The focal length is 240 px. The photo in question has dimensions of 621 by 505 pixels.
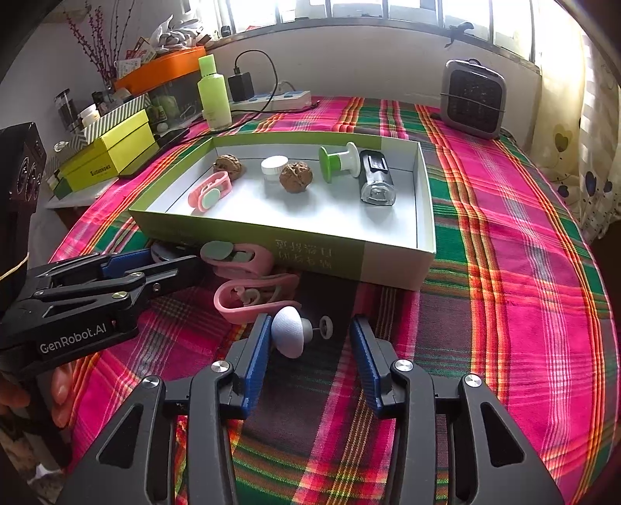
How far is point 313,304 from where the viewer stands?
0.14 m

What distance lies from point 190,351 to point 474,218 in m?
0.23

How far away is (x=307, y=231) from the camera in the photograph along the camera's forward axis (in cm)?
12.3

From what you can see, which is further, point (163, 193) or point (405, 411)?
point (163, 193)

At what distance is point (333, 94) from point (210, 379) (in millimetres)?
662

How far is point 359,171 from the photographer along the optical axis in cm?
19.9

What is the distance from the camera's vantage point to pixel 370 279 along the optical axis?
138mm

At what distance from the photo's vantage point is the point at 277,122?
13.43 inches

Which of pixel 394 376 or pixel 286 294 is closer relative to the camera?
pixel 394 376

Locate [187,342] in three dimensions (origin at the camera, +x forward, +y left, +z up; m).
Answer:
(0.128, 0.075, -0.051)

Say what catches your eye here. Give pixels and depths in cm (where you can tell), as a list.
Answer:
- grey knob (287,337): 10.7 cm
- worktop (523,272)

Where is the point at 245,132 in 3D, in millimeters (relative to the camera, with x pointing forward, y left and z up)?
(341, 104, 209)

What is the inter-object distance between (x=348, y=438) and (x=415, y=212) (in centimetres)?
16.5

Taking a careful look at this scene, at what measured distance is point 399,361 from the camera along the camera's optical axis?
7.8 centimetres

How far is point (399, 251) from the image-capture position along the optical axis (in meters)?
0.11

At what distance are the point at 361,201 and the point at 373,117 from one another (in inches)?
10.11

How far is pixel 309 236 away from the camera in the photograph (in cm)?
12.5

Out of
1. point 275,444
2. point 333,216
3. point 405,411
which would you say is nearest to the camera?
point 405,411
